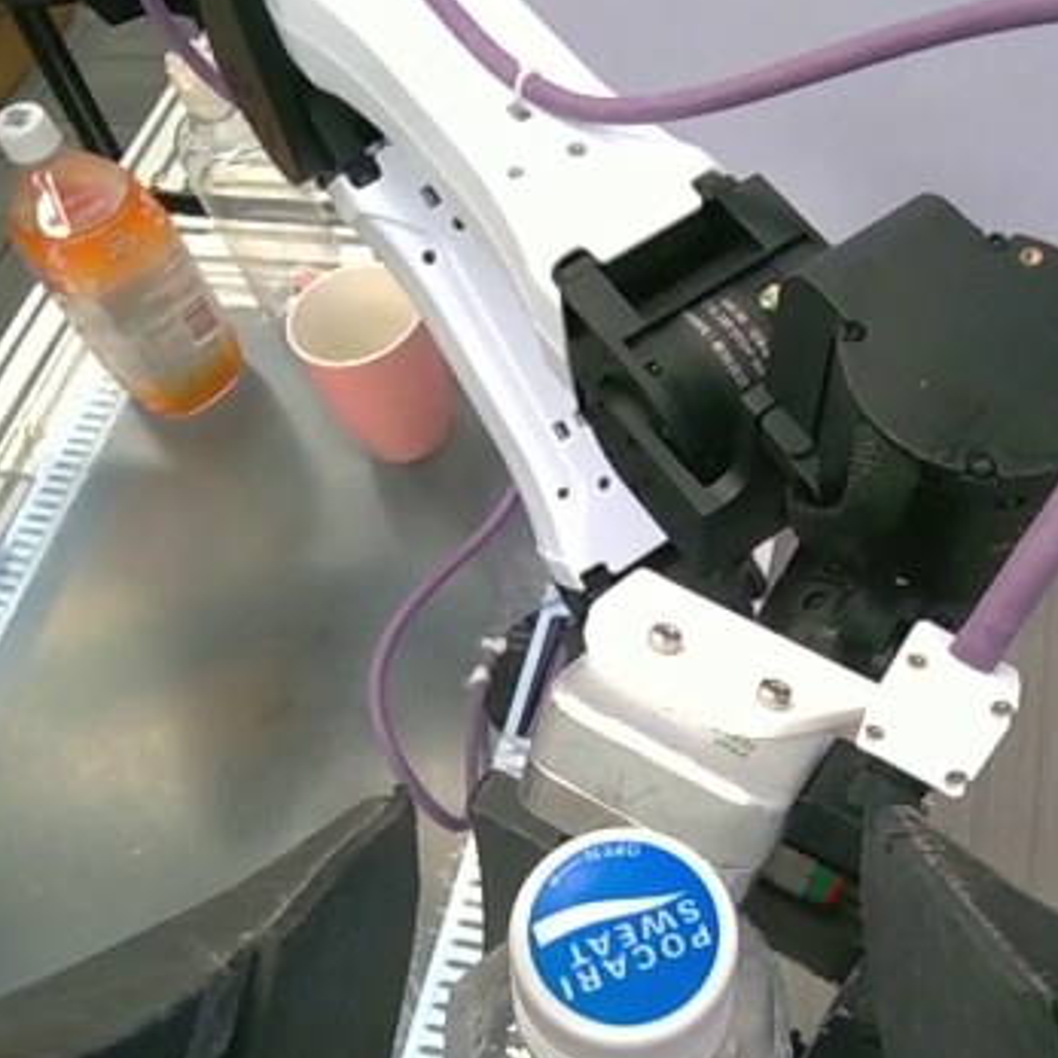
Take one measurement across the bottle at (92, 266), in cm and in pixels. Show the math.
Physical size ≈ 8.5 cm
Endpoints: (52, 296), (164, 213)
Size in pixels = √((164 - 52)² + (296 - 213)²) = 139 px
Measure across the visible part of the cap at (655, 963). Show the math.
Physical size ≈ 2.8 cm
Endpoints: (510, 963), (736, 963)
Size in pixels = 736 - 510 = 226 px
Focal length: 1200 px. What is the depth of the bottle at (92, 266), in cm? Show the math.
Distance = focal length · physical size / size in pixels = 1200 · 8.5 / 139 = 73.4 cm
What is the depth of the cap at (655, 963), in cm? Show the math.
Distance = focal length · physical size / size in pixels = 1200 · 2.8 / 226 = 14.9 cm
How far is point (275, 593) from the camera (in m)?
0.73
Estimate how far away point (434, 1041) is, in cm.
59.4
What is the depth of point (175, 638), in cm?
72.8
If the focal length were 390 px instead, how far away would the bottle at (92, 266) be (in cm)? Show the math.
Distance = focal length · physical size / size in pixels = 390 · 8.5 / 139 = 23.8 cm
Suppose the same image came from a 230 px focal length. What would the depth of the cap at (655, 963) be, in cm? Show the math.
Distance = focal length · physical size / size in pixels = 230 · 2.8 / 226 = 2.8 cm
